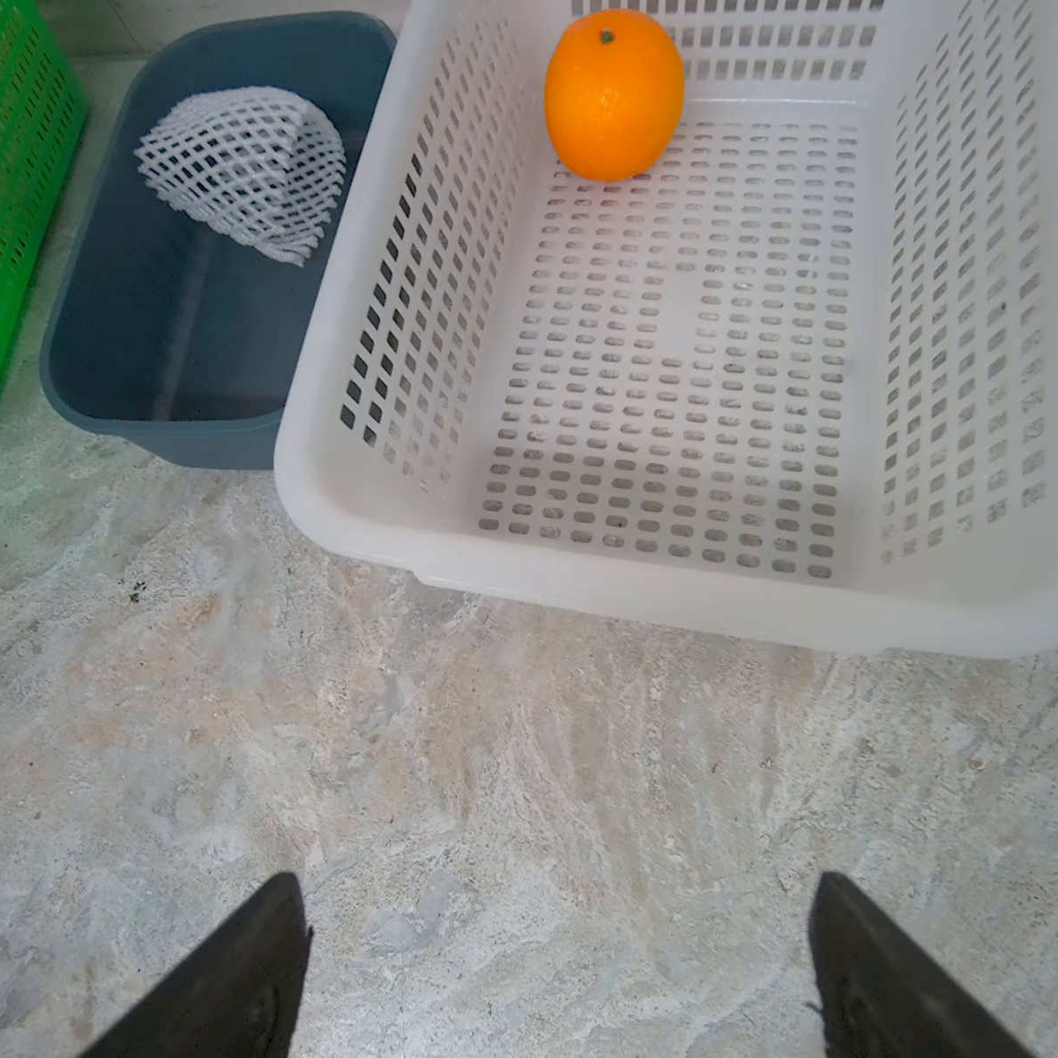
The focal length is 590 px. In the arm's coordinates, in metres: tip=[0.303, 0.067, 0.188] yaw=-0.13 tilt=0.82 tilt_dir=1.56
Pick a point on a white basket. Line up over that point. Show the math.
White basket: at (737, 594)
Spot straight below the gripper: (604, 832)
Gap right in the image ≈ 0.046 m
Gap up in the image ≈ 0.066 m
Image right, in the arm's axes = (cos(yaw), sin(yaw)) = (cos(-0.13), sin(-0.13)) = (0.992, -0.130)
Image up, in the arm's axes = (-sin(yaw), cos(yaw)) = (0.130, 0.992)
Move = gap right * image right + gap up * image up = 0.046 * (0.992, -0.130) + 0.066 * (0.130, 0.992) = (0.054, 0.059) m
Goal = tip + move = (0.303, 0.067) + (0.054, 0.059) = (0.357, 0.126) m
Distance to move = sqrt(0.054^2 + 0.059^2) = 0.080 m
Lined up before the move (within 0.02 m)? 0.080 >= 0.02, so no
